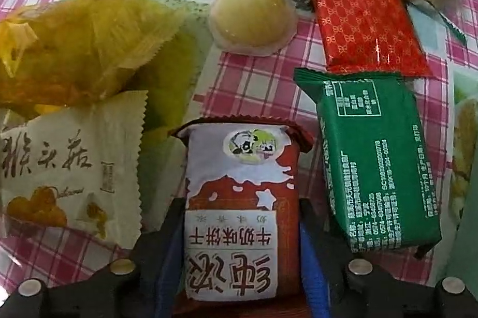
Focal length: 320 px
Query: Does the red-and-white biscuit packet at pixel (237, 214) have a width larger than 2cm?
Result: Yes.
Query: Now find how far the green packet at pixel (377, 163) is from the red-and-white biscuit packet at pixel (237, 214). In centimetres, please. Tell me briefly.
Result: Approximately 5.4cm.
